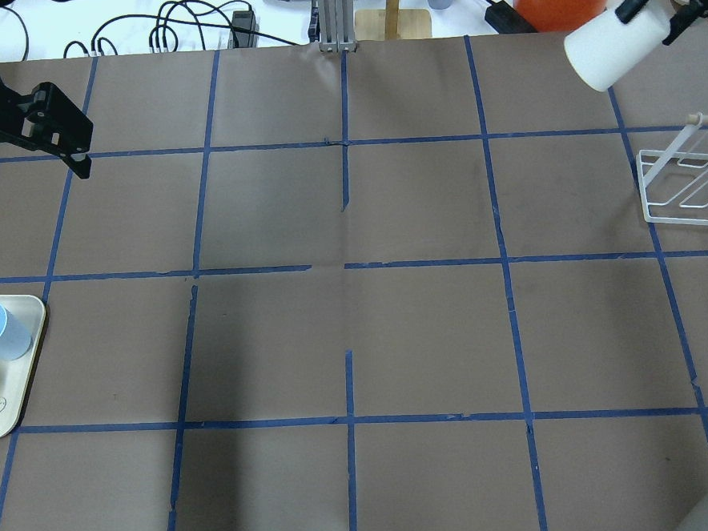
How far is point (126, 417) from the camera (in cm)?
80.4
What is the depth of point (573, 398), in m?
0.78
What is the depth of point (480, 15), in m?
1.19
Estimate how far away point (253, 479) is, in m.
0.76
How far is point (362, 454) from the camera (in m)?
0.77
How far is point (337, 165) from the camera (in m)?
0.96
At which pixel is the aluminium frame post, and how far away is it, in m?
(335, 4), 0.968 m
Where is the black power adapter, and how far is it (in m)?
(243, 34), 1.179 m
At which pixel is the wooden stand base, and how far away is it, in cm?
(391, 22), 113.2 cm
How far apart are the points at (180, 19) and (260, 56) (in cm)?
28.4
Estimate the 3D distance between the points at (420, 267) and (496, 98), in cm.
36.5
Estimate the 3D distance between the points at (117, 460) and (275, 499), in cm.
22.8
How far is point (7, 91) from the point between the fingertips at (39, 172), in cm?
11.1
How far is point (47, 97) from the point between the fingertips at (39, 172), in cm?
12.0
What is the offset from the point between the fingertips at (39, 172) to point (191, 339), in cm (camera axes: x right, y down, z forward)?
6.0, 19.3, 32.4
